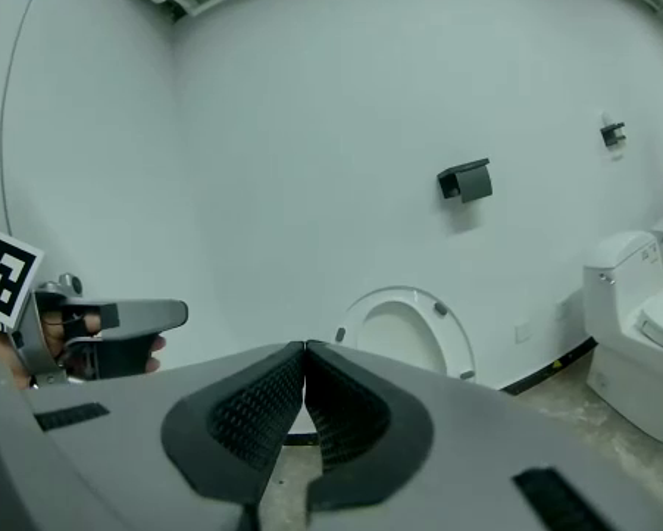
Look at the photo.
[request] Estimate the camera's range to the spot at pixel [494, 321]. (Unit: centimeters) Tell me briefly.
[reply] Relative to the camera, the spot at pixel [494, 321] sits at a depth of 86.5 cm.
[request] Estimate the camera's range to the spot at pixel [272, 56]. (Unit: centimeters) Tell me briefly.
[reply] Relative to the camera, the spot at pixel [272, 56] sits at a depth of 74.8 cm.
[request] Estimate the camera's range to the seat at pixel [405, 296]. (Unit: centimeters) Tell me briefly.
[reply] Relative to the camera, the seat at pixel [405, 296] sits at a depth of 58.3 cm.
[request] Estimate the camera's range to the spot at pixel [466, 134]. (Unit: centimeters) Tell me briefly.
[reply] Relative to the camera, the spot at pixel [466, 134] sits at a depth of 74.9 cm.
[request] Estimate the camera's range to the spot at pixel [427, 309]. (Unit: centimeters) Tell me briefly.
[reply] Relative to the camera, the spot at pixel [427, 309] sits at a depth of 57.2 cm.
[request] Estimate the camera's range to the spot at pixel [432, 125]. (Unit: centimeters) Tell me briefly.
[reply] Relative to the camera, the spot at pixel [432, 125] sits at a depth of 75.7 cm.
